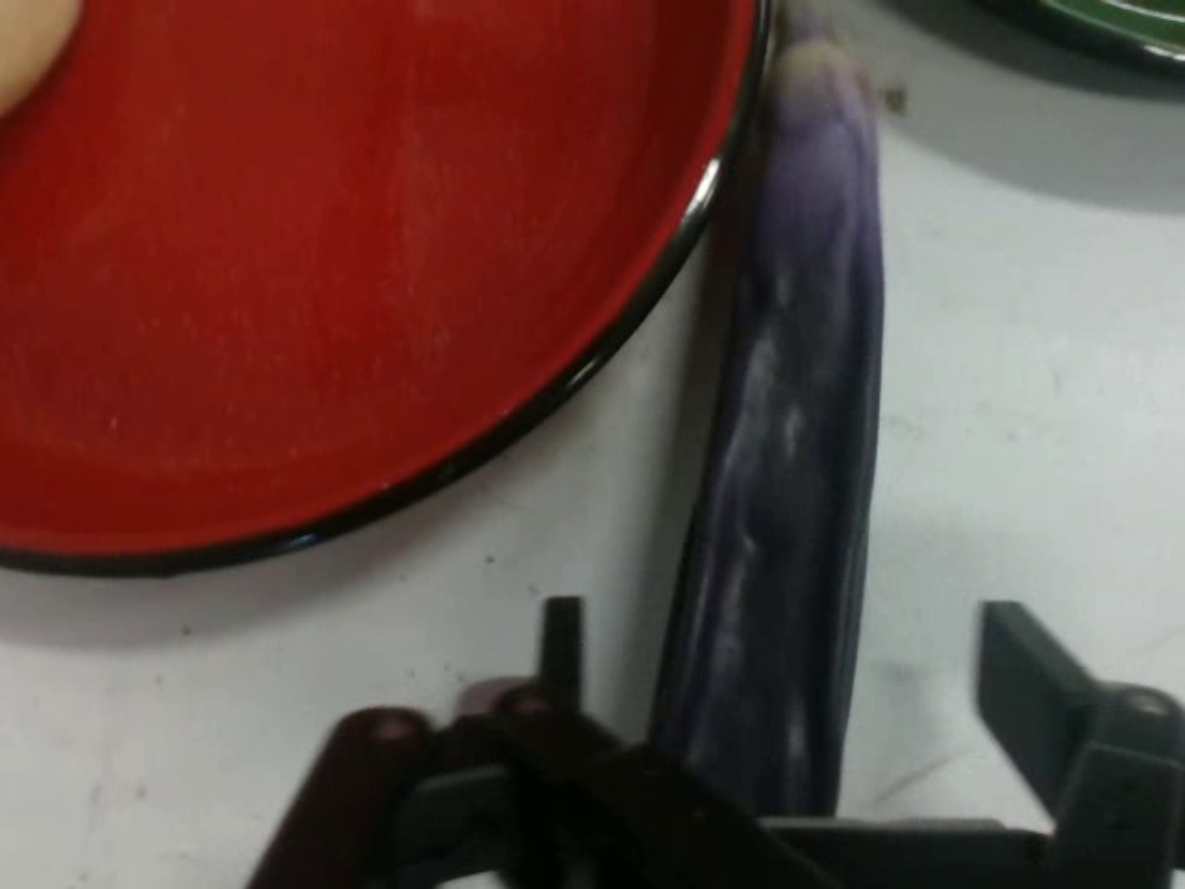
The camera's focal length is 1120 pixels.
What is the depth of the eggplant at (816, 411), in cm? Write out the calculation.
Physical size: about 3.1 cm
Edge pixels: (716, 399), (878, 419)
Size in the image = sqrt((878 - 716)^2 + (419 - 399)^2) = 163 px
Depth = focal length * physical size / size in the image = 1120 * 3.1 / 163 = 21.3 cm
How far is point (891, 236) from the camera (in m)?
0.243
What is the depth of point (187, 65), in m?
0.263
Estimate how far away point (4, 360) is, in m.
0.248
